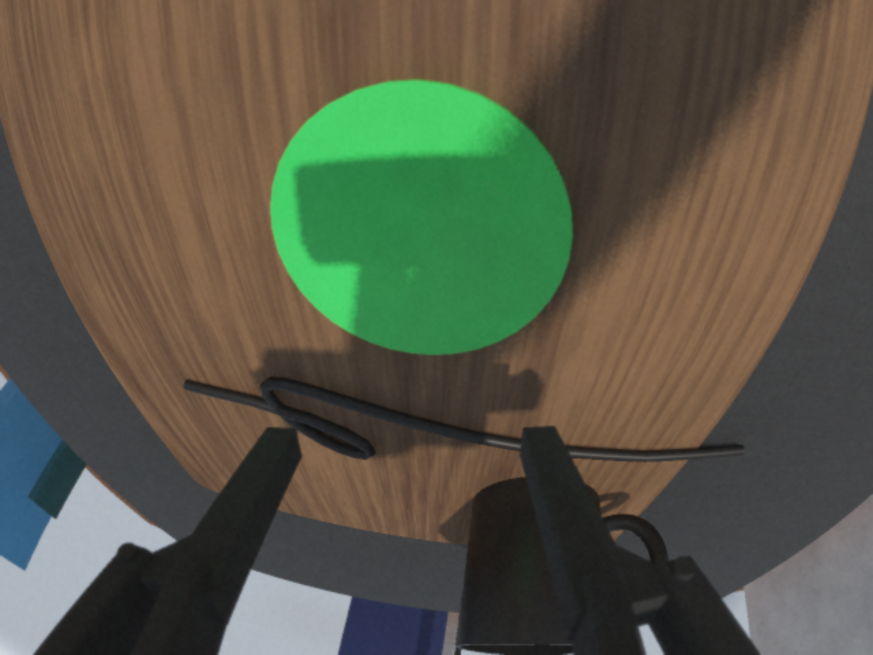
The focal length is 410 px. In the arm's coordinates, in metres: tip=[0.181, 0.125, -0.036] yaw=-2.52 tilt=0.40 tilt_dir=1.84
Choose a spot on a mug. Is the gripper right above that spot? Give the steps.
Mug: at (520, 575)
Where the gripper would land: (434, 325)
Offset right in the image: about 0.047 m
Offset up in the image: about -0.108 m
Image right, in the arm's axes = (cos(yaw), sin(yaw)) = (cos(-2.52), sin(-2.52)) = (-0.813, -0.582)
Image up, in the arm's axes = (-sin(yaw), cos(yaw)) = (0.582, -0.813)
Move = offset right * image right + offset up * image up = 0.047 * (-0.813, -0.582) + (-0.108) * (0.582, -0.813) = (-0.101, 0.060) m
New position = tip + move = (0.181, 0.125) + (-0.101, 0.060) = (0.080, 0.185) m
Distance to move = sqrt((-0.101)^2 + 0.060^2) = 0.117 m
Lined up (within 0.02 m)? 0.117 >= 0.02, so no
